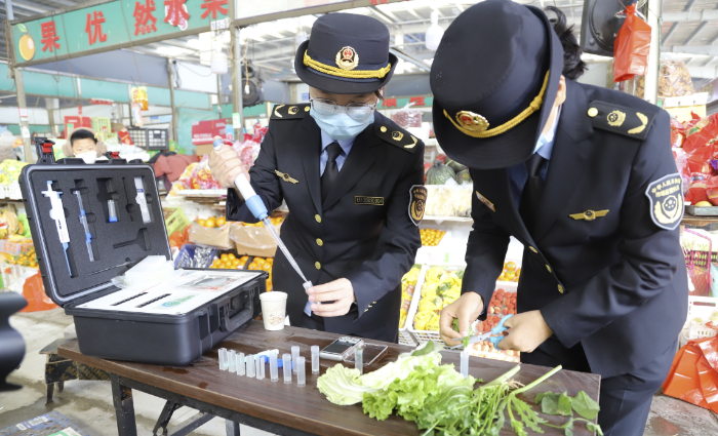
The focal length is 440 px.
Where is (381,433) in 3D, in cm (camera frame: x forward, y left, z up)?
(86, -4, -42)

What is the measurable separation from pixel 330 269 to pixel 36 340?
3.38 metres

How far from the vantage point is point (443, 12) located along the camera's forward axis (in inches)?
316

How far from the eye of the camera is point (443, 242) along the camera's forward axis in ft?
10.7

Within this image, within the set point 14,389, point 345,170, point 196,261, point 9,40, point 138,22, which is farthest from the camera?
point 9,40

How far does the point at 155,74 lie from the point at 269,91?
319 centimetres

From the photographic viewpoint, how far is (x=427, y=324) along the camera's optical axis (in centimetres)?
271

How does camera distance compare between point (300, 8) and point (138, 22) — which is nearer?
point (300, 8)

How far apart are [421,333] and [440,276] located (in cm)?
52

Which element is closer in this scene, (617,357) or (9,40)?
(617,357)

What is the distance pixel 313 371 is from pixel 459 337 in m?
0.38

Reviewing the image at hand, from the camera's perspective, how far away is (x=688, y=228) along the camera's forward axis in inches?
127

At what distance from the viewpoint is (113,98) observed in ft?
34.2

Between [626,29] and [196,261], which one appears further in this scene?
[196,261]

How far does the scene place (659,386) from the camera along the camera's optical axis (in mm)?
1165

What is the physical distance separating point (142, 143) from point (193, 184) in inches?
175

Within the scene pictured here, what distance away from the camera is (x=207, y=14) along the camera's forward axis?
15.7 feet

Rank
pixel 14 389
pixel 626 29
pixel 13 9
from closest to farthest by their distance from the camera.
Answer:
pixel 14 389, pixel 626 29, pixel 13 9

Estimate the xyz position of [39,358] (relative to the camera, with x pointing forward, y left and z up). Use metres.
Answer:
(3.33, 2.40, -1.05)

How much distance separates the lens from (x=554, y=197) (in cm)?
106

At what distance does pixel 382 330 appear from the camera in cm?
166

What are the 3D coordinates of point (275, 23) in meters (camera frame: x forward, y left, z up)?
(7.80, 1.47, 3.43)

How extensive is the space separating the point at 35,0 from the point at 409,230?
10.3 m
